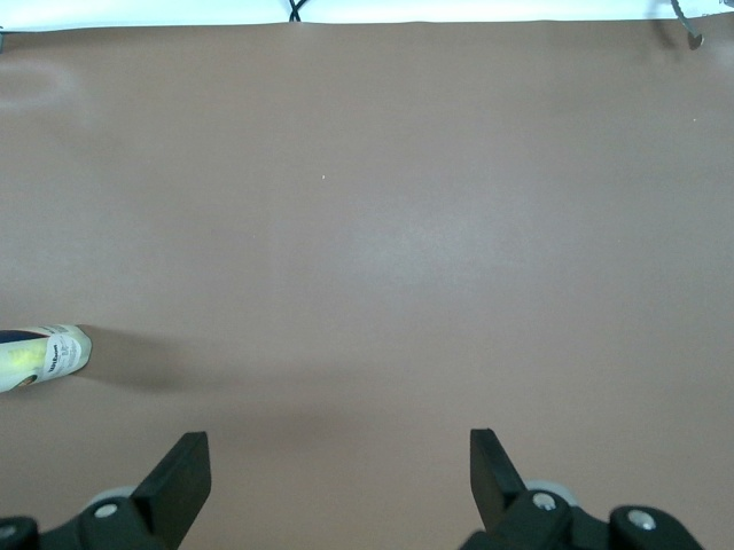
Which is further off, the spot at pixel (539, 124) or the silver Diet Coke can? I can't answer that: there isn't a silver Diet Coke can in the photo.
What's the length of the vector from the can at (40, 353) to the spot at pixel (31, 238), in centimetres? About 20.8 centimeters.
